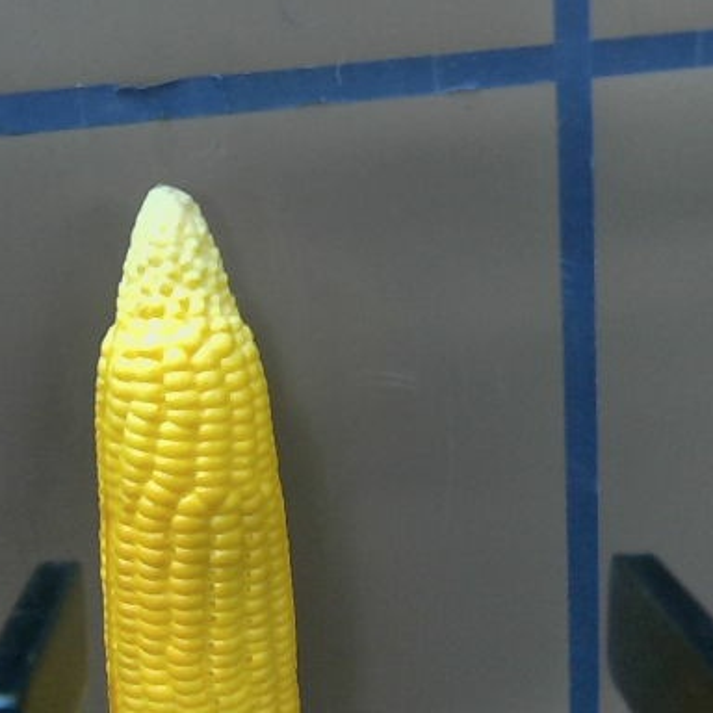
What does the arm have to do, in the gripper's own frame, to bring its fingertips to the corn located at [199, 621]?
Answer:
0.029 m left, then 0.026 m down, then 0.034 m forward
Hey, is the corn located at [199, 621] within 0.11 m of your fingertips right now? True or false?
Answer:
true
